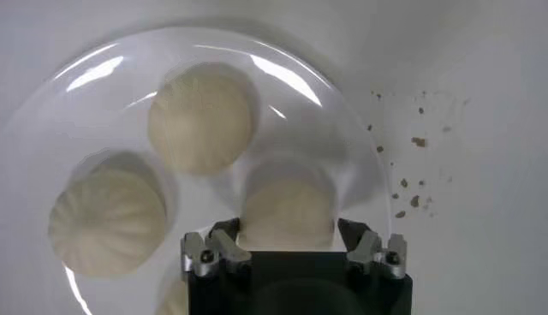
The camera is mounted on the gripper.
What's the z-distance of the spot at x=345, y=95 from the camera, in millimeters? 252
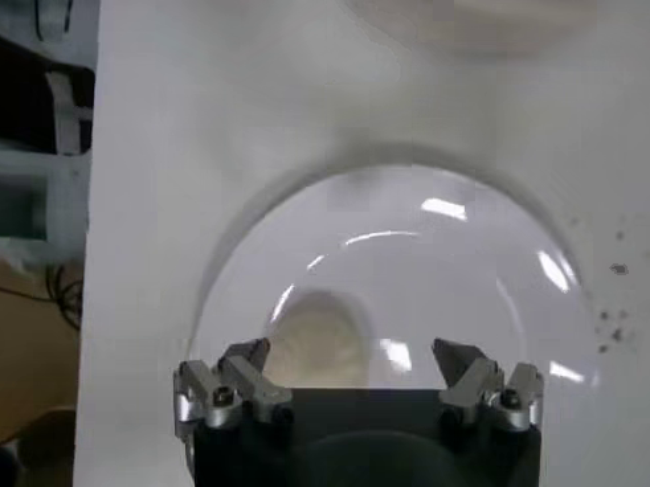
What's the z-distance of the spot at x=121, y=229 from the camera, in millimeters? 342
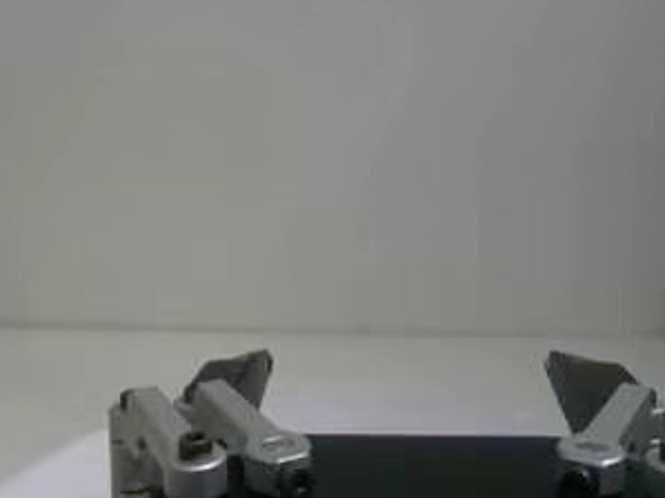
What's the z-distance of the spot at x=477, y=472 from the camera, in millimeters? 158
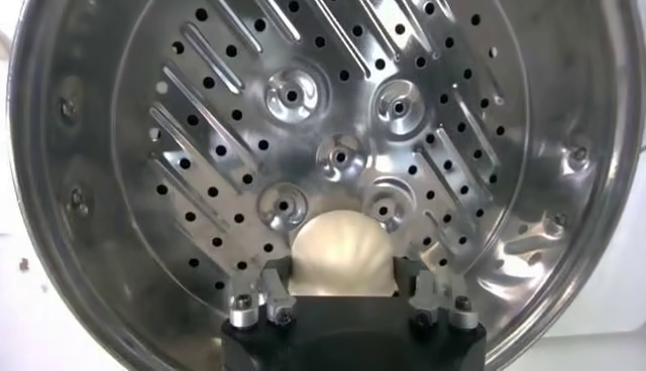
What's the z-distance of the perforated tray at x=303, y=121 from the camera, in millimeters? 218
